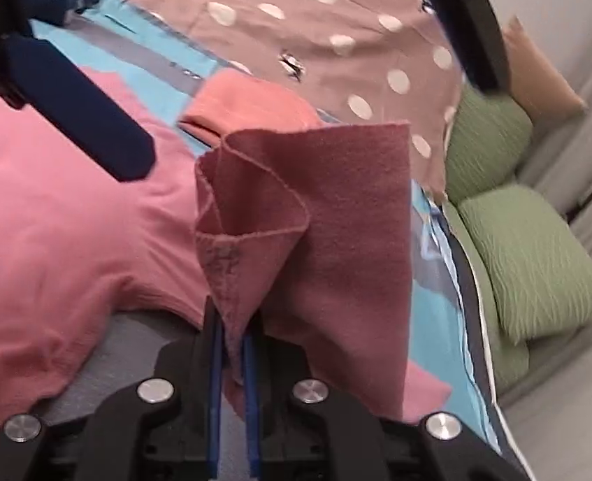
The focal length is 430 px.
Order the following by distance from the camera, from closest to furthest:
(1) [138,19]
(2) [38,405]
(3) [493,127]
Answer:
(2) [38,405] < (1) [138,19] < (3) [493,127]

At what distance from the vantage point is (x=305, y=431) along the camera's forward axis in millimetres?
77

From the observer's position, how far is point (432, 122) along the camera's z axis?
1.131 meters

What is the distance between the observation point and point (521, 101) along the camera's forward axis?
1258mm

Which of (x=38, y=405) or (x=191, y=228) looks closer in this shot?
(x=38, y=405)

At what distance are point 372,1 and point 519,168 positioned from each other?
801mm

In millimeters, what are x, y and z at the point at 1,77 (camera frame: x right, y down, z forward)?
(-72, -40, 83)

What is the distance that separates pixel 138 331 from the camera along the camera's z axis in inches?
7.52

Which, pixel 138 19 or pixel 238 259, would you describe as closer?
pixel 238 259

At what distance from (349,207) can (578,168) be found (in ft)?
4.772

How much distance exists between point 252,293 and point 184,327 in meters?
0.124

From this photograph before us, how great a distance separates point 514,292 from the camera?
917 millimetres

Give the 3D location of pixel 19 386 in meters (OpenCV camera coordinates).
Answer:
(-0.100, 0.058, 0.131)

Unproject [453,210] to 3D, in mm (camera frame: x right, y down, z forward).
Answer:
(469, -81, 1221)

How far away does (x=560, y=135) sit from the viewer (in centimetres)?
129.3

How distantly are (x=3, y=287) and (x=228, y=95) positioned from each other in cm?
32.2

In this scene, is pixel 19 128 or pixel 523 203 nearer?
pixel 19 128

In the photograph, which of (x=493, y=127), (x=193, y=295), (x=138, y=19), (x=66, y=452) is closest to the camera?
(x=66, y=452)

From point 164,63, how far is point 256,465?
467 mm

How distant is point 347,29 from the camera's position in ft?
3.429

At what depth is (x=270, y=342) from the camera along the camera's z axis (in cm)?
10.2

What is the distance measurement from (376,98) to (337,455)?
42.80 inches

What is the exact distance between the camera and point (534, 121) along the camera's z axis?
51.11 inches
